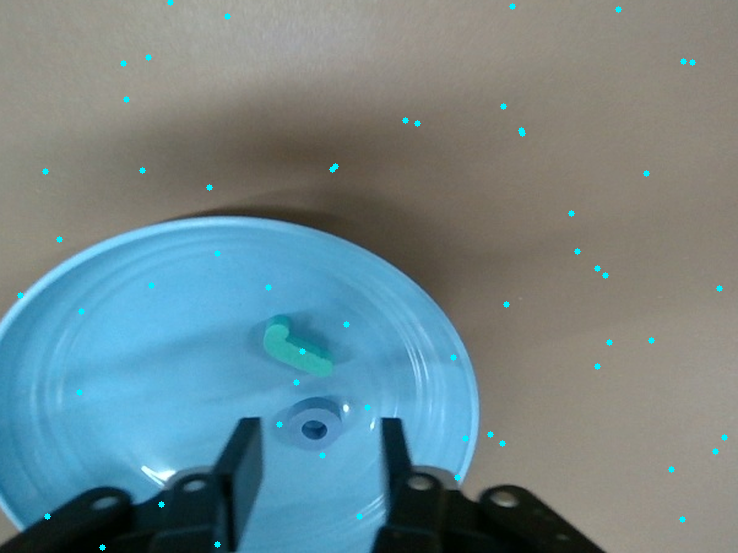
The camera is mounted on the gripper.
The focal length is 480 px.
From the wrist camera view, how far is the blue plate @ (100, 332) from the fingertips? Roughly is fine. approximately 10cm
